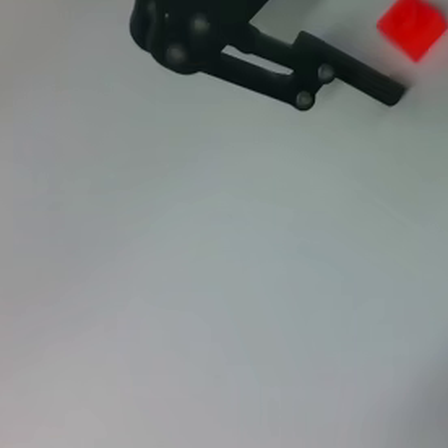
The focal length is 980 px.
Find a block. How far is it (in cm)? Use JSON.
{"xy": [414, 25], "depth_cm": 30.3}
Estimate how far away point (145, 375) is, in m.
0.31
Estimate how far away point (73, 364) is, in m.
0.32
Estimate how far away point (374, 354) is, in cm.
27.9
